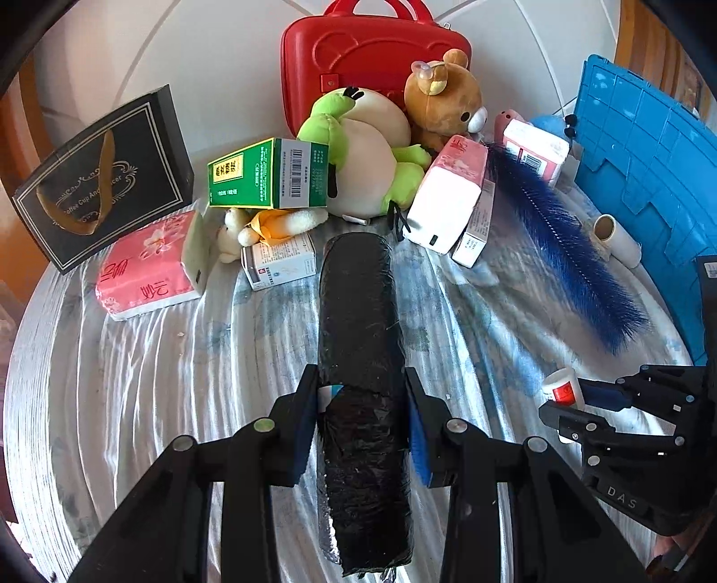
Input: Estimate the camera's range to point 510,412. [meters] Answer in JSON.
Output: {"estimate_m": 0.173}
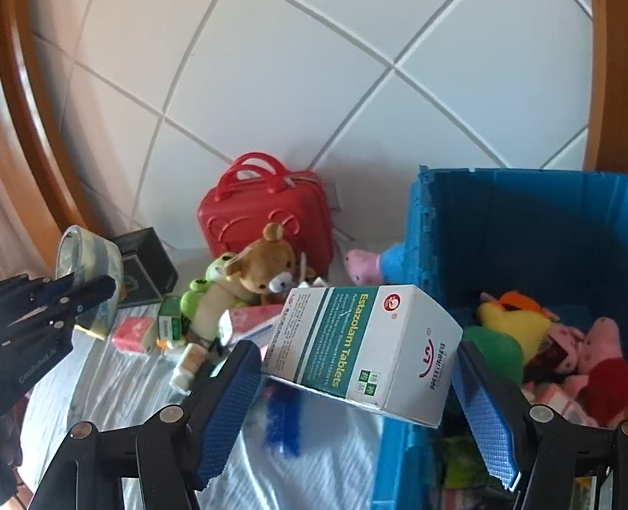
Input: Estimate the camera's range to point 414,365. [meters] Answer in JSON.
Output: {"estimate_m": 0.086}
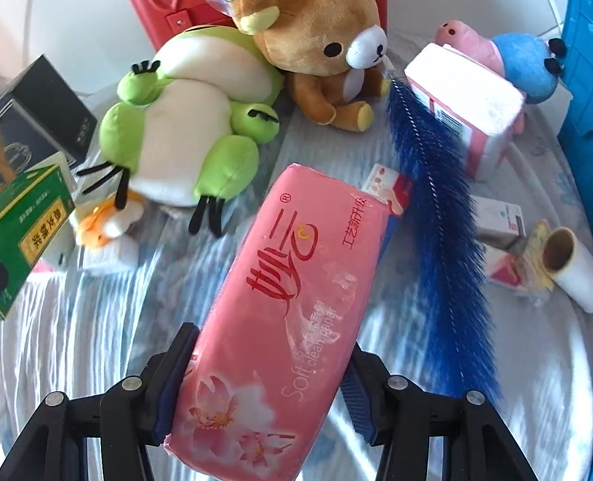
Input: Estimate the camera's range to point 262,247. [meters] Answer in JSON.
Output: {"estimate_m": 0.095}
